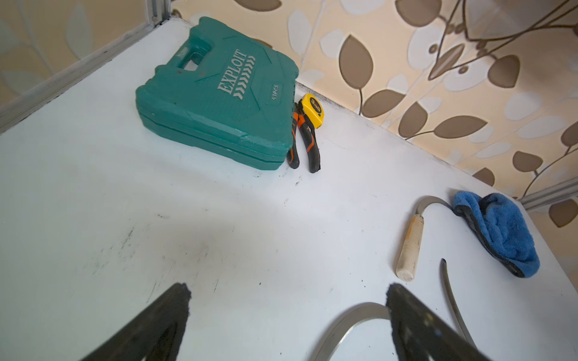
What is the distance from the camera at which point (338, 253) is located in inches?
11.21

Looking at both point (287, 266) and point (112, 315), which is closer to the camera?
point (112, 315)

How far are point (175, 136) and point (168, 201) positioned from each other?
81 mm

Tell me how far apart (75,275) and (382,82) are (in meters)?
0.592

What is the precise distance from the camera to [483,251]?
435mm

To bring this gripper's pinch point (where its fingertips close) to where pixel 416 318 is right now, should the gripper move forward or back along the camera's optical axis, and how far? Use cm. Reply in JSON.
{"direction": "back", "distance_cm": 2.1}

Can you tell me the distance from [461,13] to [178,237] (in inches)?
23.04

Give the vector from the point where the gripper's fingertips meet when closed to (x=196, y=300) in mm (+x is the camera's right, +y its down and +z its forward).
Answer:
(-89, 59, 99)

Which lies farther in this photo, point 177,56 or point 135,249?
point 177,56

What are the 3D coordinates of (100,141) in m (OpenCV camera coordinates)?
(-0.218, -0.041, 0.234)

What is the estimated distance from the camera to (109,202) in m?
0.207

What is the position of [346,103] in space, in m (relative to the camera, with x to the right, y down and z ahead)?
(0.155, -0.188, 0.534)

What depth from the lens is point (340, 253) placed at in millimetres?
285

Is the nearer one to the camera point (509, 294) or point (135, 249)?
point (135, 249)

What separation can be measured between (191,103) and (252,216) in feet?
0.492

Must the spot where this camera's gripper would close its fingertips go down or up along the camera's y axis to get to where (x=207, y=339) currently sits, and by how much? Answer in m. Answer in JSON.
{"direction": "down", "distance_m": 0.086}

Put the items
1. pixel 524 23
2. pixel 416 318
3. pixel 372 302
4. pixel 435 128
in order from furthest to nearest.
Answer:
1. pixel 435 128
2. pixel 524 23
3. pixel 372 302
4. pixel 416 318

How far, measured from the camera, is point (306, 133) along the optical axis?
1.207ft

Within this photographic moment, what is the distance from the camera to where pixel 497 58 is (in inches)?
16.52

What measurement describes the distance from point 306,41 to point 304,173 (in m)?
0.296

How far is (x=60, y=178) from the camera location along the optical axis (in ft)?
0.660

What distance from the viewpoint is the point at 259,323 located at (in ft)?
0.673

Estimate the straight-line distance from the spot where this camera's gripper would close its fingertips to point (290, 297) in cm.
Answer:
15.4

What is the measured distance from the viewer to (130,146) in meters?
0.245

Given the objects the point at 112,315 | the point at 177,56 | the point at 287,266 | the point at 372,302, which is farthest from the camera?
the point at 177,56

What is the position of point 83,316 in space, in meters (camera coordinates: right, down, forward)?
(-0.165, 0.102, 0.161)

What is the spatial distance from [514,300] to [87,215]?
0.686 metres
